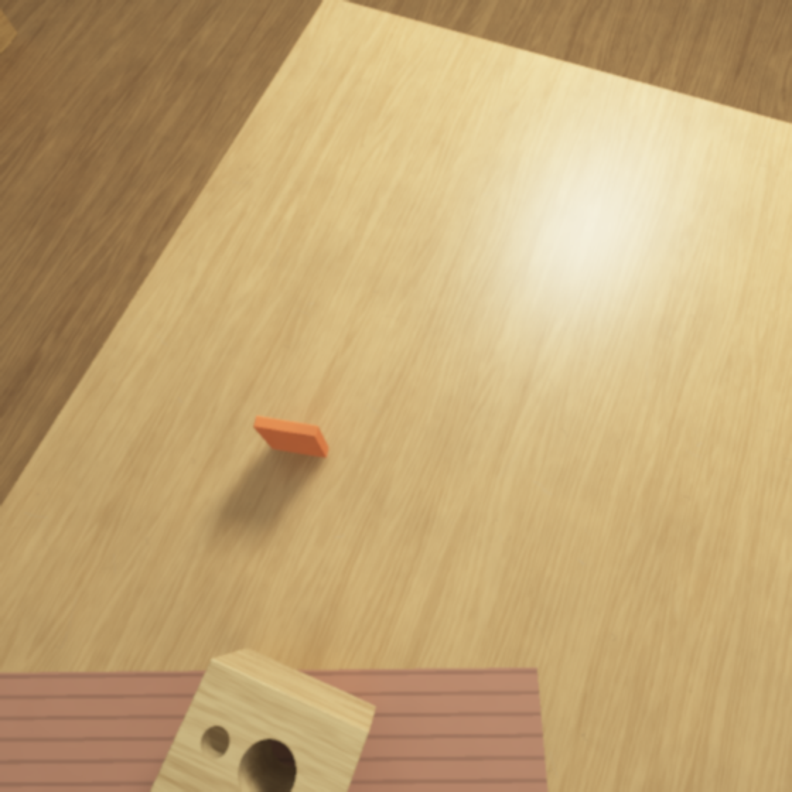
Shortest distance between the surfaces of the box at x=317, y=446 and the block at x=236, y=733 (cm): 13 centimeters
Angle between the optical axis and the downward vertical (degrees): 20 degrees
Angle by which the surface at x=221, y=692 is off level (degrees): 0 degrees
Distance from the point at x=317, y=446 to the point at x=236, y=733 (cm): 17 centimeters
